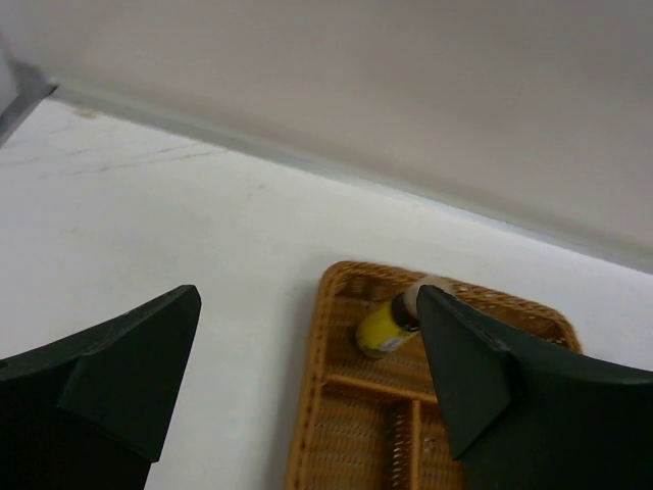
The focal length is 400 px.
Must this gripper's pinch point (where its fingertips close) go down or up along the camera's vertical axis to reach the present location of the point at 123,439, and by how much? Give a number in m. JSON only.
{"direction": "down", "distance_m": 0.029}

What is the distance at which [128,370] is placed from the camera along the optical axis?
9.7cm

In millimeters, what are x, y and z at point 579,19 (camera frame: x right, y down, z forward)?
(228, -202, 345)

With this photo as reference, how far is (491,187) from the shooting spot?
1.781 feet

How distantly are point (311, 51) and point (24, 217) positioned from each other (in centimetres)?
35.6

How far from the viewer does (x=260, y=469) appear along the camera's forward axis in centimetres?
35.8

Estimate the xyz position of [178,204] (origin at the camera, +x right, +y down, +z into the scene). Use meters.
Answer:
(-0.168, -0.055, 0.473)

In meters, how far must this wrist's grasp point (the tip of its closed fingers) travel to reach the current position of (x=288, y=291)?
0.303

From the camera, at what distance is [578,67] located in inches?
14.96

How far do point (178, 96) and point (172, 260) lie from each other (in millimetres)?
229

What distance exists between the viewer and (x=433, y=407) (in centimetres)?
37.9

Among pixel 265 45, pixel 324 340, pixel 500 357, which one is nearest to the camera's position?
pixel 500 357

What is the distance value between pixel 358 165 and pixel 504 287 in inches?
10.00

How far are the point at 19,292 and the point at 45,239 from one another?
6.2 cm

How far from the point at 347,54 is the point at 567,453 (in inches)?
16.89

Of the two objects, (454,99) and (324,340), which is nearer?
(324,340)

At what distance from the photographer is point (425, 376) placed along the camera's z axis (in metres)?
0.428

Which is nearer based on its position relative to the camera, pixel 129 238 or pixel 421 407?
pixel 421 407

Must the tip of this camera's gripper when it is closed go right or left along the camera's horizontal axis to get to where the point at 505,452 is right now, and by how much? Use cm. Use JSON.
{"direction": "right", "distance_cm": 4.2}

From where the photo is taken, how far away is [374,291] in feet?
1.438

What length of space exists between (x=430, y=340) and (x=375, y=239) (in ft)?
1.258

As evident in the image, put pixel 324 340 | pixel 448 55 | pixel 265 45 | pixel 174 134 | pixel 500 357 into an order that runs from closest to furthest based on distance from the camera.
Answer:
pixel 500 357 → pixel 324 340 → pixel 448 55 → pixel 265 45 → pixel 174 134

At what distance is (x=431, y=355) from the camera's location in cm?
13.2

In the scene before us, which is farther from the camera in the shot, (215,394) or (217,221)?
(217,221)

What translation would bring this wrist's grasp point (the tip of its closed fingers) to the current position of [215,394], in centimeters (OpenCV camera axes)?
(-9.4, 12.2, 23.1)

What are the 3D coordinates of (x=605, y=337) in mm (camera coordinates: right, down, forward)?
(378, 114, 518)

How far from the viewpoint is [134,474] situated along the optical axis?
0.328ft
